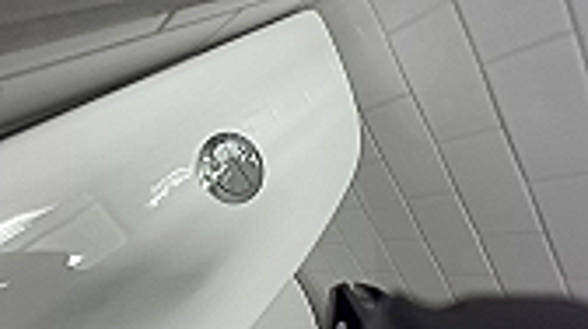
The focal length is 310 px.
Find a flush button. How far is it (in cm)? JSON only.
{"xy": [229, 166], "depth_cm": 25.6}
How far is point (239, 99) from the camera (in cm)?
27.6
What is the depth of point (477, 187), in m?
0.411
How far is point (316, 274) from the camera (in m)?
0.721
